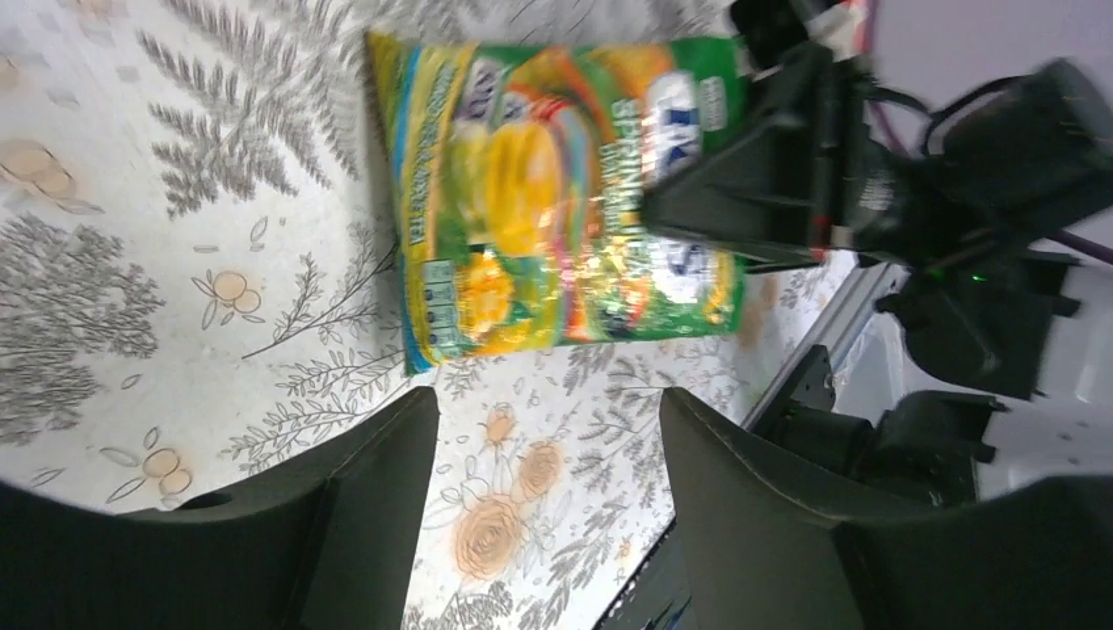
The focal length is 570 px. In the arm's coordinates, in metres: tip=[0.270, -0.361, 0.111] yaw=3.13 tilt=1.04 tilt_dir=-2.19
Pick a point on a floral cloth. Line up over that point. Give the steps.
Floral cloth: at (198, 302)
Spot straight below the gripper: (365, 350)
Error right in the image ≈ -0.057 m
Error up in the image ≈ 0.021 m
Image right, in the arm's axes = (cos(yaw), sin(yaw)) = (cos(3.13), sin(3.13)) = (-1.000, 0.012)
Image up, in the arm's axes = (-sin(yaw), cos(yaw)) = (-0.012, -1.000)
Move = error right × image right + error up × image up = -0.057 × (-1.000, 0.012) + 0.021 × (-0.012, -1.000) = (0.057, -0.022) m
Target = tip + move = (0.270, -0.361) + (0.057, -0.022) = (0.327, -0.383) m
Length of the move = √(0.057² + (-0.022)²) = 0.061 m
Lined up before the move (within 0.02 m)? 0.061 ≥ 0.02, so no
